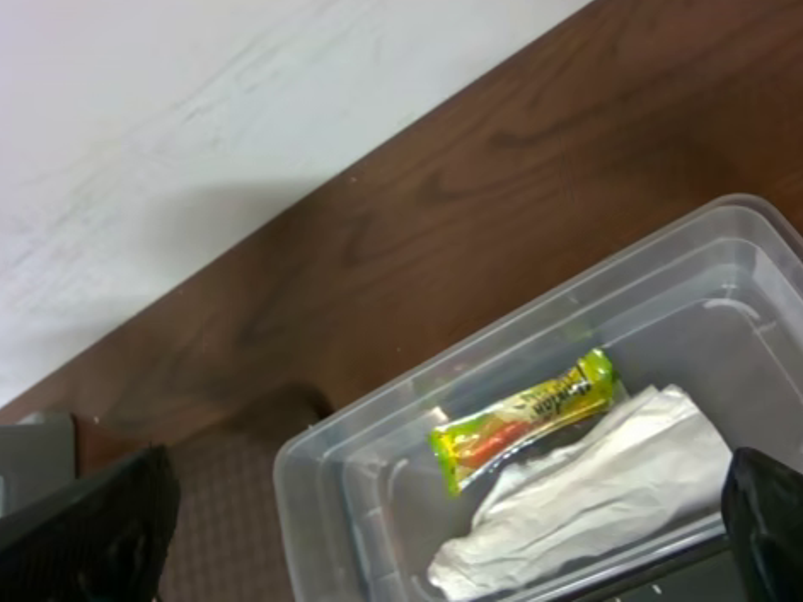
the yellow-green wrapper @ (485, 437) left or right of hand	right
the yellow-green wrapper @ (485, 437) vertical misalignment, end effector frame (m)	0.166 down
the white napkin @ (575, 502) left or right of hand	right
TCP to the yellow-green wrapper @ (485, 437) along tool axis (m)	0.219
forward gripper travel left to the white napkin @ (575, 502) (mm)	177
